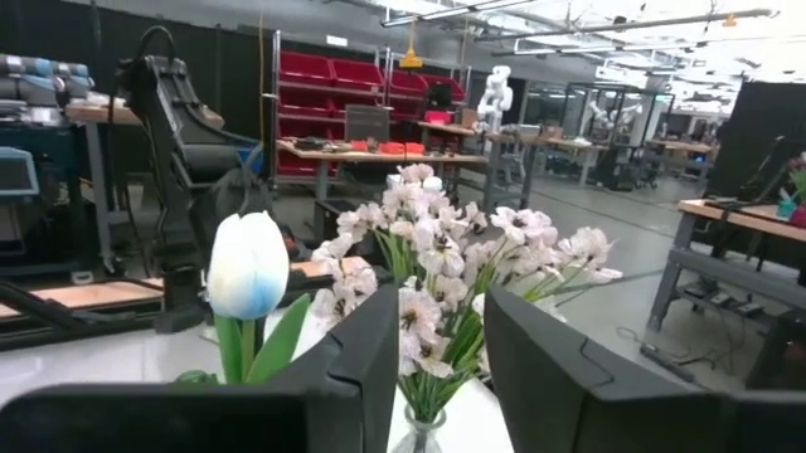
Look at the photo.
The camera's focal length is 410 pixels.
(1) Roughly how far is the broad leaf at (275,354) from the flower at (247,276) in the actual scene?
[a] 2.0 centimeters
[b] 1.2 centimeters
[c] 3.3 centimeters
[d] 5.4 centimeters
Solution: c
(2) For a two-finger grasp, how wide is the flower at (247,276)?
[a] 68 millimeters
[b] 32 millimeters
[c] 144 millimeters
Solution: b
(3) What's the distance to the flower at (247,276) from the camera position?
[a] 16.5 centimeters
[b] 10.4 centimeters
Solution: a
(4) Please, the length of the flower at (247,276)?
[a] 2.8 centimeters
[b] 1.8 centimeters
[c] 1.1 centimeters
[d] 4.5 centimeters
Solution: d
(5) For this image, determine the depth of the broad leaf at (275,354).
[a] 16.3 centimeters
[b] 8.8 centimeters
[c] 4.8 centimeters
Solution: a
